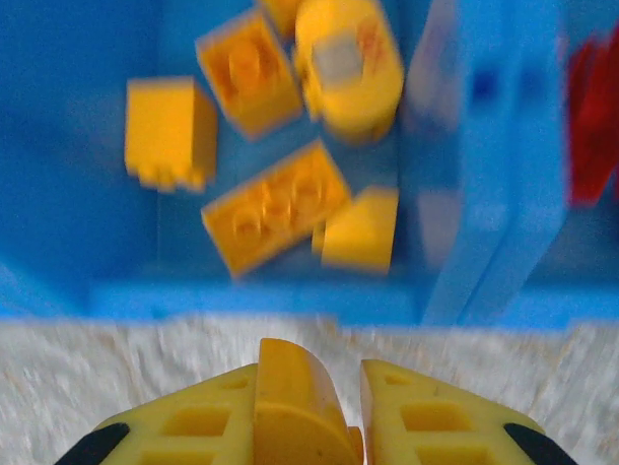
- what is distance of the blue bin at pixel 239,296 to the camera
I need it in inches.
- Maybe 5.8 in.
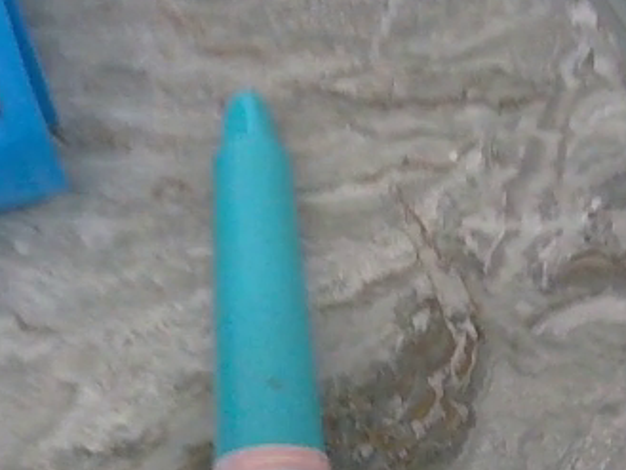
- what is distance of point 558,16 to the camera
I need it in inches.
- Maybe 15.3 in.
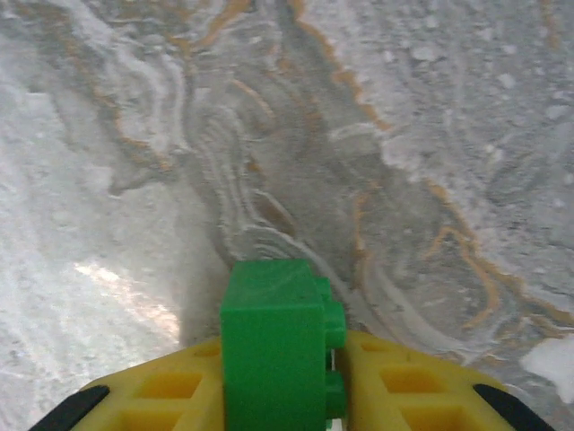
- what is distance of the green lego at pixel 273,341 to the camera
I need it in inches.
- Maybe 2.6 in.
